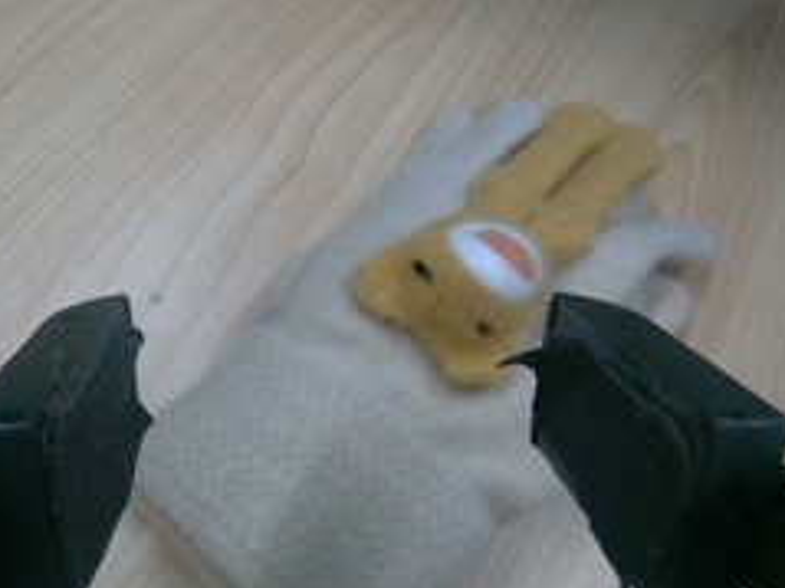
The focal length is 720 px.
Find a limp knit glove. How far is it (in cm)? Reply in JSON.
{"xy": [336, 471], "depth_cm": 15.0}
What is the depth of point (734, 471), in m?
0.07
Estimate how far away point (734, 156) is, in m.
0.27
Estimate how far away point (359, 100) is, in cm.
26.4
